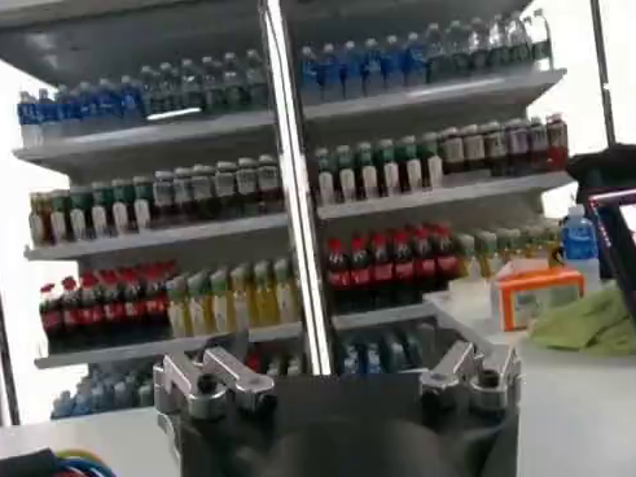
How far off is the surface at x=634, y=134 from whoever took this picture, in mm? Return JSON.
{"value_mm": 2009}

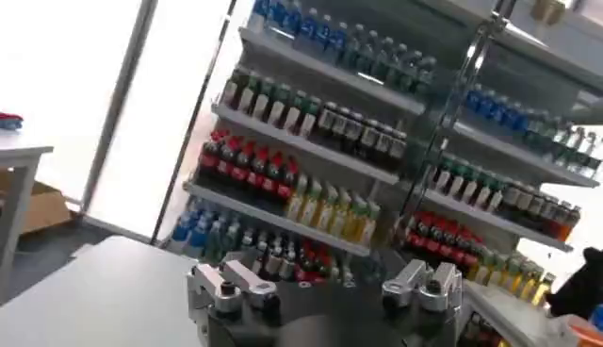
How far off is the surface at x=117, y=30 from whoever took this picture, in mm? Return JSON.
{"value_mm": 1839}

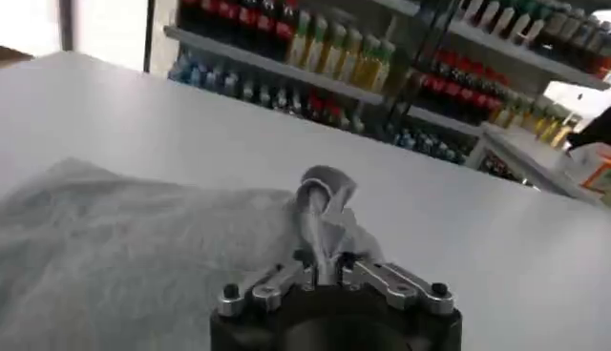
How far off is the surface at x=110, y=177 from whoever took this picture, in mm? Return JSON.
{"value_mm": 271}

